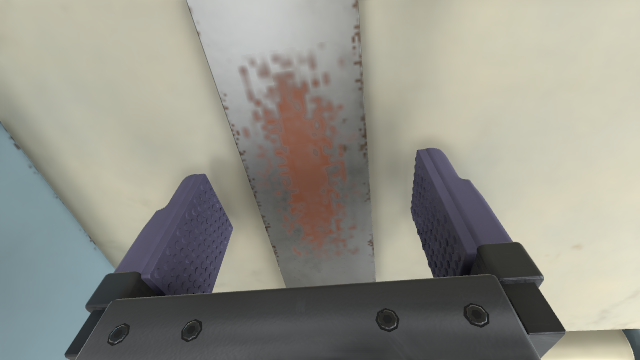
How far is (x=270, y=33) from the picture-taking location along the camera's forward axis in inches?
4.00

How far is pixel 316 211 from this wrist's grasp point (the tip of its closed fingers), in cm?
1.9

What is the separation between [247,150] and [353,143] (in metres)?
0.049

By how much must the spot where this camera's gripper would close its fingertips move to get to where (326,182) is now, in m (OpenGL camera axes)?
(0.006, 0.005, -0.006)

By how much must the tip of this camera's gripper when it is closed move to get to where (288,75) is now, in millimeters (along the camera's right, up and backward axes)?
(-10, 48, 22)

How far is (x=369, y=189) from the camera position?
0.139 m

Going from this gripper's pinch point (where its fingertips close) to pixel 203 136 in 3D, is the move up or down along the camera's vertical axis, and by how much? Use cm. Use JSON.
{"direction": "up", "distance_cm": 2.7}

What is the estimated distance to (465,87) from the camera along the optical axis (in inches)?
4.59

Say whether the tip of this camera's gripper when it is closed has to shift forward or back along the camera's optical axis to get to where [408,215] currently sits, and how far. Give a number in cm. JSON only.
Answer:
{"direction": "forward", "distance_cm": 2.4}

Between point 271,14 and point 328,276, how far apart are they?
0.147m

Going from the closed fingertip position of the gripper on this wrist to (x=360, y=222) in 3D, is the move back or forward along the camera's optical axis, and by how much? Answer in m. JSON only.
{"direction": "forward", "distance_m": 0.020}

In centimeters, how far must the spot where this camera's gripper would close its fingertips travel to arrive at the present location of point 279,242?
4.7

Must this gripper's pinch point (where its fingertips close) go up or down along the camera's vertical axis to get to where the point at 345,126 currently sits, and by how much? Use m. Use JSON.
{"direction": "up", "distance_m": 0.030}

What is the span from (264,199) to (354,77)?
0.075m

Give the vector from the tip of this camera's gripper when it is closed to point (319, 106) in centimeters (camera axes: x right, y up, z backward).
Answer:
(0.3, 3.7, 1.5)

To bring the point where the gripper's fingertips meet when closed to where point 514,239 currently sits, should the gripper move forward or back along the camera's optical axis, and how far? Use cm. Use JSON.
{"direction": "forward", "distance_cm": 3.3}

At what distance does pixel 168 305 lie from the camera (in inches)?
2.64

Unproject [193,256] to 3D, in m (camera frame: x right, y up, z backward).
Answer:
(-0.050, -0.030, -0.108)

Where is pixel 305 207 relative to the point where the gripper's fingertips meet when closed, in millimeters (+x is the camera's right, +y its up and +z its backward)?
(-5, -8, -14)

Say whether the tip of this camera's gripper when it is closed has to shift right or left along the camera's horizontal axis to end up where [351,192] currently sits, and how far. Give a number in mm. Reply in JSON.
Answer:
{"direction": "right", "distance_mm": 19}
